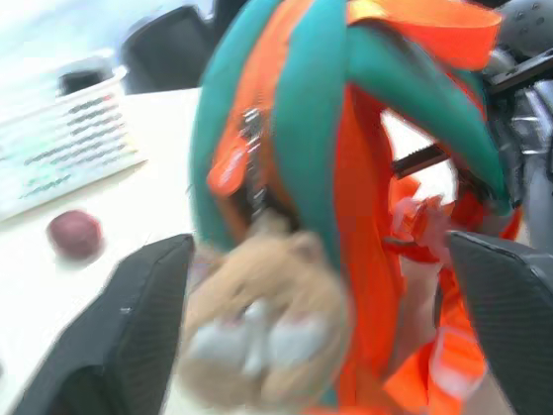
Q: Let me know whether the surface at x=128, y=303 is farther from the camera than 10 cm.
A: nope
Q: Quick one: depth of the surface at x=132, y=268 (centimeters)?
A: 7.6 cm
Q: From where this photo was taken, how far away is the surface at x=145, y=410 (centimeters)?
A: 6.8 cm
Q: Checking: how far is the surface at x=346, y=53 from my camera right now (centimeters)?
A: 14.9 cm
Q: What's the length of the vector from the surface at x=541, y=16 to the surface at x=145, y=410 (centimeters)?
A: 33.0 cm
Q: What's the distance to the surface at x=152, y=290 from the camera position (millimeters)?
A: 72 mm
